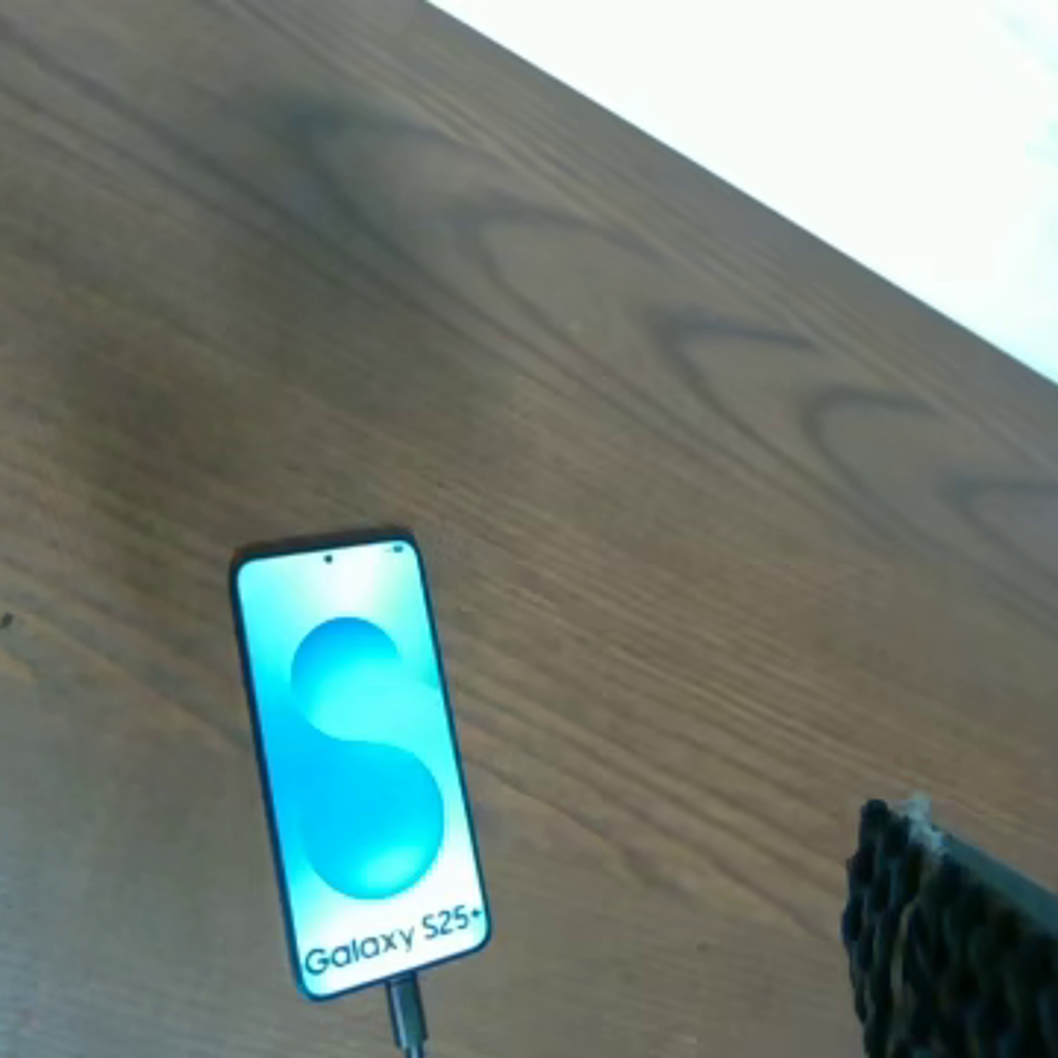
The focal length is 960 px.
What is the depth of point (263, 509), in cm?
36.3
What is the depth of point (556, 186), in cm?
45.2
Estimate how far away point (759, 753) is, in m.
0.428
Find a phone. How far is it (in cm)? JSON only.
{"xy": [339, 645], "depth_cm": 35.4}
